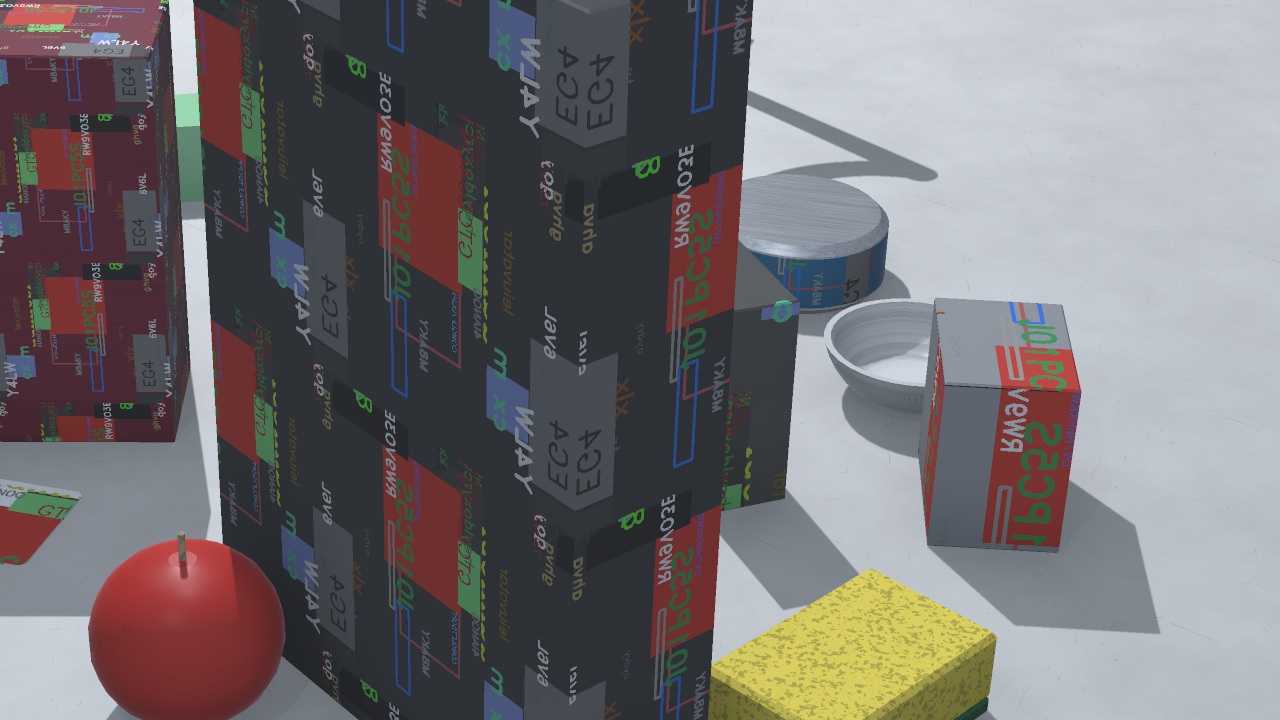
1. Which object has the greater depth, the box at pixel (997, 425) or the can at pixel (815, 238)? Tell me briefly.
The can is the farther one.
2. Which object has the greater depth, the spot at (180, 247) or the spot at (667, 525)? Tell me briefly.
The spot at (180, 247) is the farther one.
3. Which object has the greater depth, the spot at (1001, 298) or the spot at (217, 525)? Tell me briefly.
The spot at (1001, 298) is the farther one.
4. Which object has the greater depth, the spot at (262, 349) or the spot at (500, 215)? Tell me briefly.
The spot at (262, 349) is the farther one.
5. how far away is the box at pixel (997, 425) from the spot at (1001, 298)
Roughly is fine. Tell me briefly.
Roughly 22 centimeters in a straight line.
